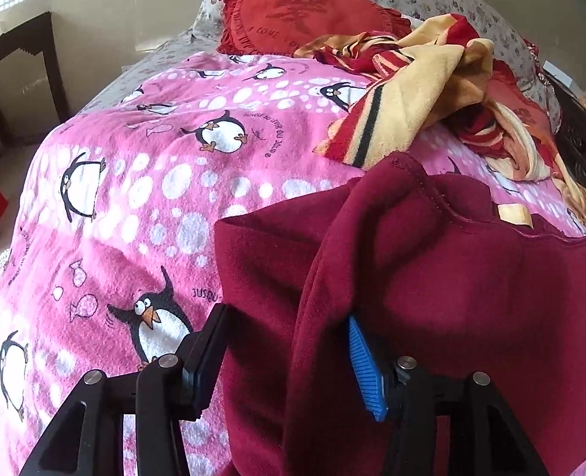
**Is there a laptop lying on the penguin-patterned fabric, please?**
No, there isn't.

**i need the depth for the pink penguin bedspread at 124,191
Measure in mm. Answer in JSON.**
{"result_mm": 144}

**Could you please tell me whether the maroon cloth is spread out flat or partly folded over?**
The maroon cloth is partly folded over.

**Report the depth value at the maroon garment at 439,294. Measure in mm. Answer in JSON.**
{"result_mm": 112}

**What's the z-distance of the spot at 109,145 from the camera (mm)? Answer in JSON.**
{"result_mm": 152}

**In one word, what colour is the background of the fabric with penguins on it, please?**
Pink

